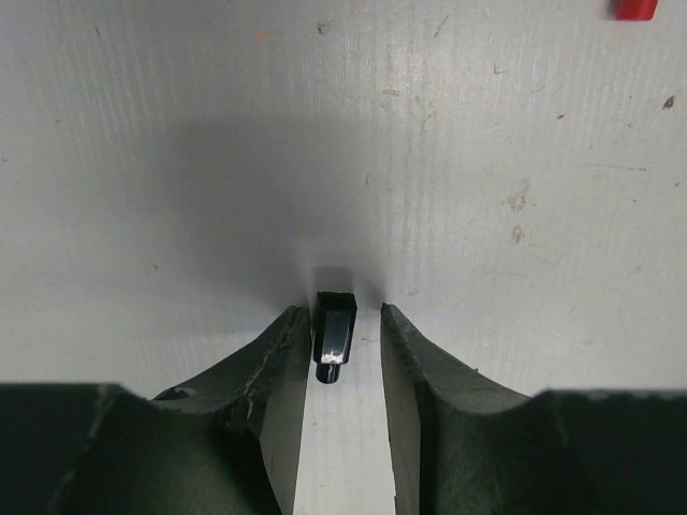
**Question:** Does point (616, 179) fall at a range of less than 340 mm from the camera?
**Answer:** Yes

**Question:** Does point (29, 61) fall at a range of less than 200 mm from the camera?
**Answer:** Yes

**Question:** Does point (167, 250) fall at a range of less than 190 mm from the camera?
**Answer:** Yes

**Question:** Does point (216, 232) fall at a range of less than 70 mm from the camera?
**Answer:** No

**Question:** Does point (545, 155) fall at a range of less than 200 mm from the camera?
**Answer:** Yes

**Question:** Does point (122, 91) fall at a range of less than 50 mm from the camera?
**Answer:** No

